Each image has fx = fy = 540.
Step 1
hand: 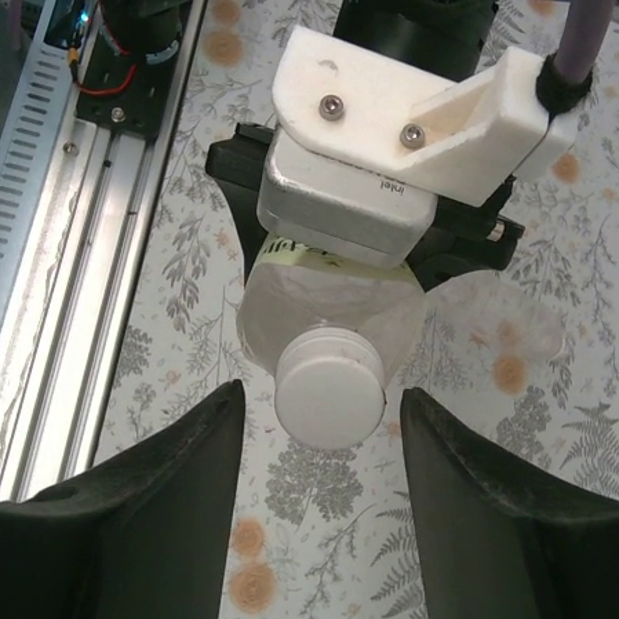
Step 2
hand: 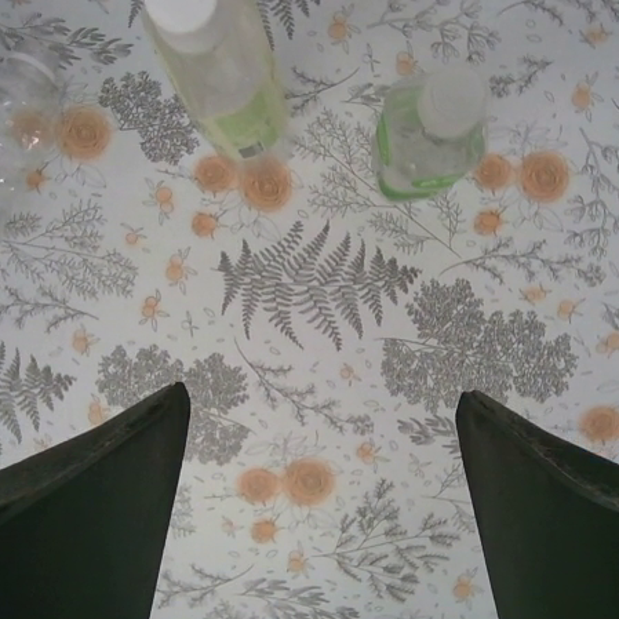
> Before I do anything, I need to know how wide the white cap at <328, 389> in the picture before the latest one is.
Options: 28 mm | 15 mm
28 mm
